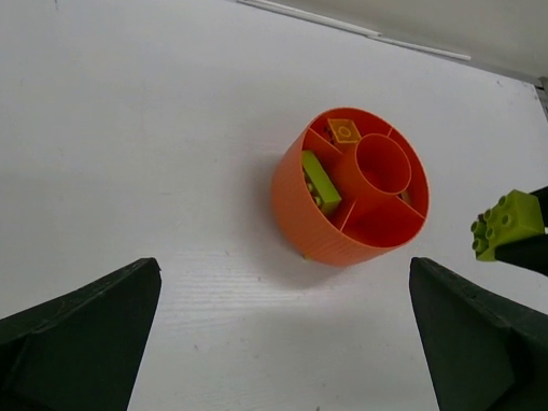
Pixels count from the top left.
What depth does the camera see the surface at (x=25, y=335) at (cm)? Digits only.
8.4
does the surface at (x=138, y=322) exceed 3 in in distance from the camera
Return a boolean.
True
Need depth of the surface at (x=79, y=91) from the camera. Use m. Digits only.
0.423
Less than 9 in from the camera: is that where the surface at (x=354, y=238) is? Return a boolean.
False
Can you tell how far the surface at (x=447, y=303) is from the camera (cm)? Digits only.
11.0
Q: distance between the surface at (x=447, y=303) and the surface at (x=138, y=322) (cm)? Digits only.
9.4
